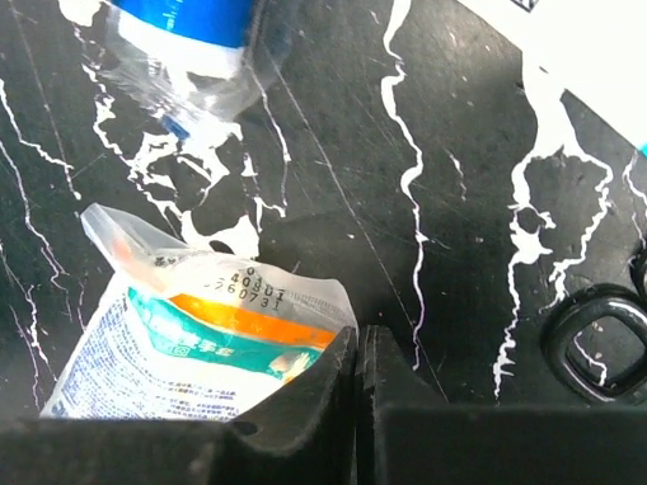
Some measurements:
> Is the packet at (158, 338) less than 10 cm from where the fingers end?
(A) No (B) Yes
B
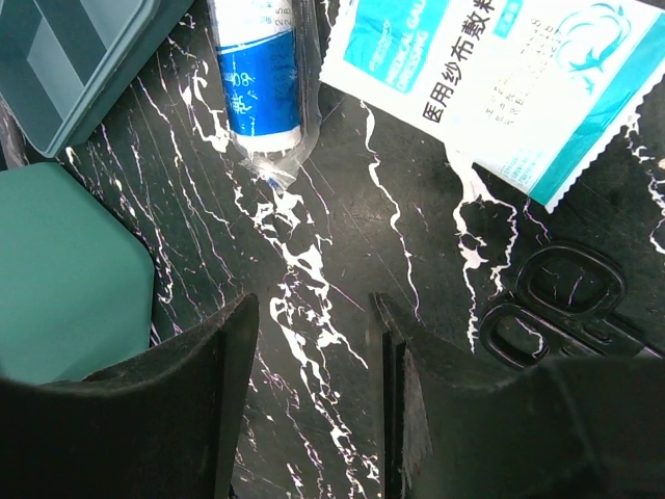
> Is the wrapped blue-labelled bottle less than 5 cm from where the fingers end?
(A) Yes (B) No
B
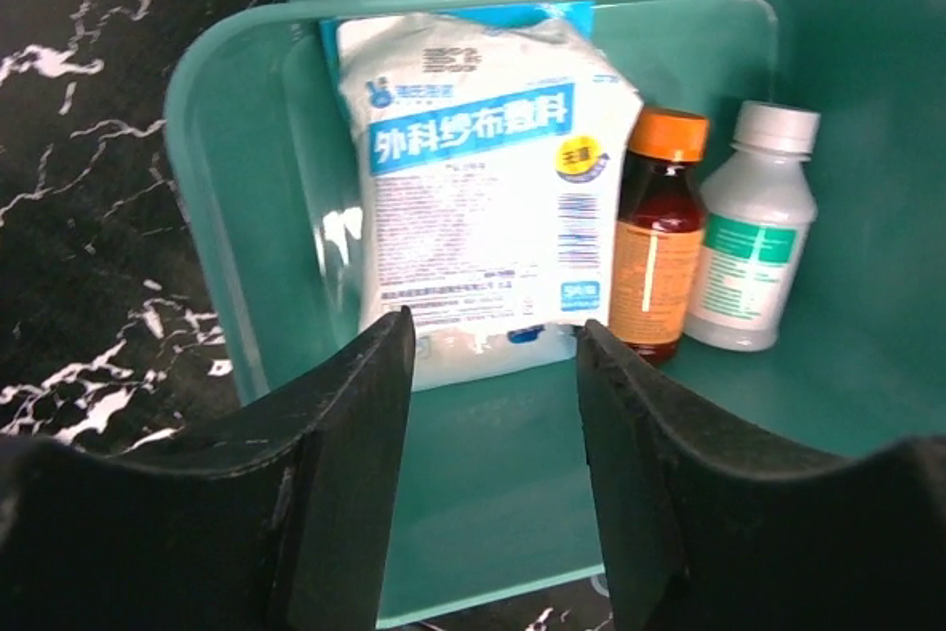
> Is the soft white gauze pack less than 4 cm from where the fingers end?
(A) Yes (B) No
B
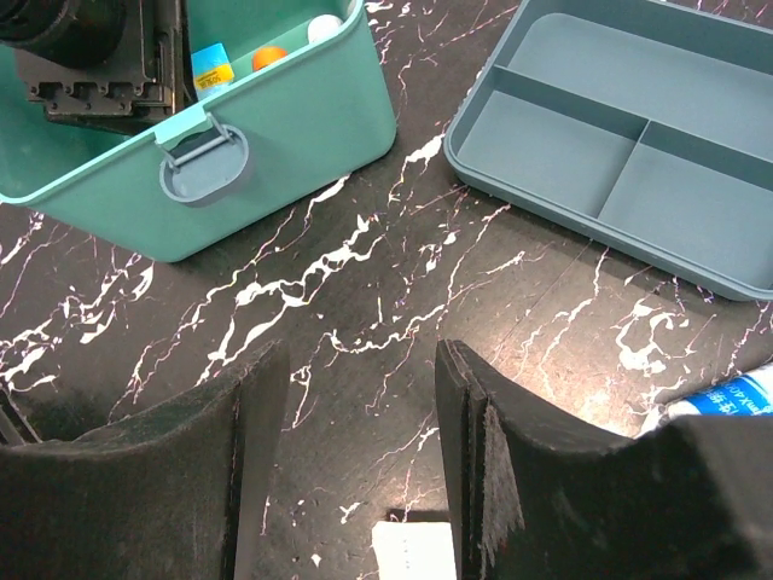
> Is the medicine kit at (303, 134) less than 7 cm from where the fingers end?
(A) Yes (B) No
B
